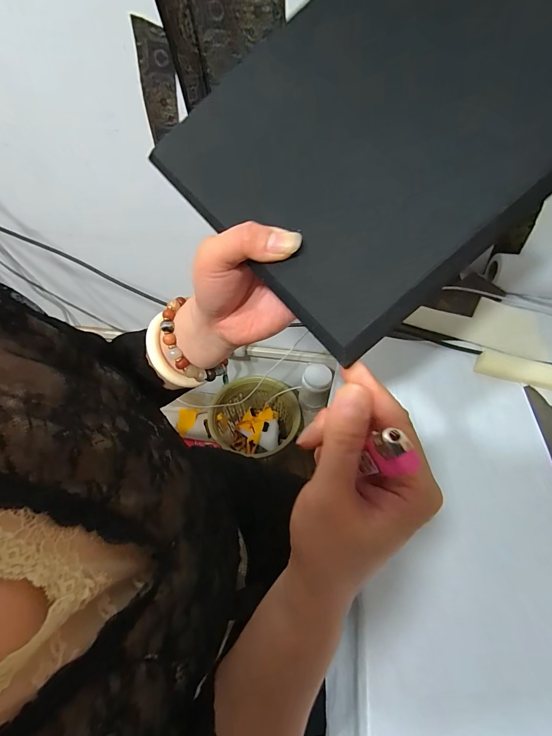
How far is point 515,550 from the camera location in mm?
360

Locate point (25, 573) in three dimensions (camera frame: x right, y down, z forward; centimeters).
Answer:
(-12.6, 10.4, 16.7)

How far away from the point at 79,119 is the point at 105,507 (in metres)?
0.709

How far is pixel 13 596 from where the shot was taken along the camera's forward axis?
0.521 ft

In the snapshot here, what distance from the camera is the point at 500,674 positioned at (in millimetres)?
293

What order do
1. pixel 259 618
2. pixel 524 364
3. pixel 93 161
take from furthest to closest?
1. pixel 93 161
2. pixel 524 364
3. pixel 259 618

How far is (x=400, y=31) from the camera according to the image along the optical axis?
0.289 metres

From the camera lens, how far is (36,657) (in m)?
0.161

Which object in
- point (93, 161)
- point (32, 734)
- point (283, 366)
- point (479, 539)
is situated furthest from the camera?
point (283, 366)

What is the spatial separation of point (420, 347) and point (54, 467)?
491 mm

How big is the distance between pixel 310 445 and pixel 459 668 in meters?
0.306

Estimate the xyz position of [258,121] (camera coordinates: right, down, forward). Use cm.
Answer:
(-1.4, -21.2, 30.5)

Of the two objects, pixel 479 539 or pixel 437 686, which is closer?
pixel 437 686

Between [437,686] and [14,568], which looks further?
[437,686]

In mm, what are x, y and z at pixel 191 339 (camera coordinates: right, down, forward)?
(-71, -23, 287)

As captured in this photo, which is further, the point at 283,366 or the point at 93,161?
the point at 283,366

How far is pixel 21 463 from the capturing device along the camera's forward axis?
187mm

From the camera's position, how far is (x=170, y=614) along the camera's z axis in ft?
0.762

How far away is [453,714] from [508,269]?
60.2 centimetres

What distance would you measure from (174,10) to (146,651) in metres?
0.626

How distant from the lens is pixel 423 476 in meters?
0.163

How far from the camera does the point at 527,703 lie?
0.926 ft

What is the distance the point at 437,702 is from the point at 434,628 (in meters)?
0.056
